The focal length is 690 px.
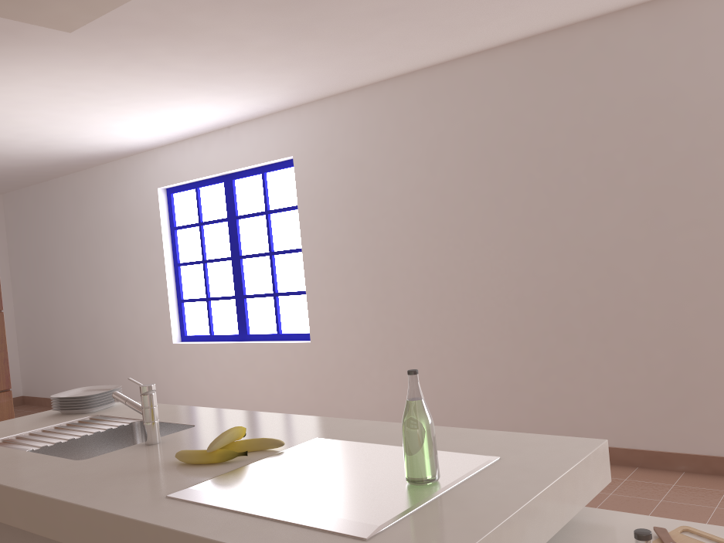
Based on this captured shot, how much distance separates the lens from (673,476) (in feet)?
11.8

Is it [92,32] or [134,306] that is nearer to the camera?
[92,32]

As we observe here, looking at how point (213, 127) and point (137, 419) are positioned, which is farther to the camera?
point (213, 127)

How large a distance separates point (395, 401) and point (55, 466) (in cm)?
316

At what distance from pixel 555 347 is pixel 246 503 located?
3003 mm

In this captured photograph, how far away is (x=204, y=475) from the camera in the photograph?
1617 millimetres

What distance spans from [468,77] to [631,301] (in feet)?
5.53

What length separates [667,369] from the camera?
3.66m

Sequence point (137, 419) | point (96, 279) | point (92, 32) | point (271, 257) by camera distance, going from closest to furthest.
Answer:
point (137, 419) < point (92, 32) < point (271, 257) < point (96, 279)

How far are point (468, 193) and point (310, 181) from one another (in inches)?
53.2

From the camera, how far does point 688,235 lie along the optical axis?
140 inches

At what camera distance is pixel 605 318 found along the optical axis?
12.6 ft

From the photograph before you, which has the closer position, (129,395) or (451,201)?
(451,201)

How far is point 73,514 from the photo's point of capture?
4.92ft

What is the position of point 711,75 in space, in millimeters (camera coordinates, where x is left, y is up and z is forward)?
(-1761, 989, 3446)

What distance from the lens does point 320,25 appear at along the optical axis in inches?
138

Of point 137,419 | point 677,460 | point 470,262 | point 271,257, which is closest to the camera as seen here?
point 137,419

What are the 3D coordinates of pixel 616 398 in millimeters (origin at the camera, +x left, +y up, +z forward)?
(-1432, -713, 3840)

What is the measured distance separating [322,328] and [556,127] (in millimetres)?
2253

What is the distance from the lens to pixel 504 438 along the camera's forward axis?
169 centimetres

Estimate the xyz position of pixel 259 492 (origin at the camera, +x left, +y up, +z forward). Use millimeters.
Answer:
(215, -463, 1434)

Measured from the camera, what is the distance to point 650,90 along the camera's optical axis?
143 inches

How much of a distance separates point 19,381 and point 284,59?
6.04m
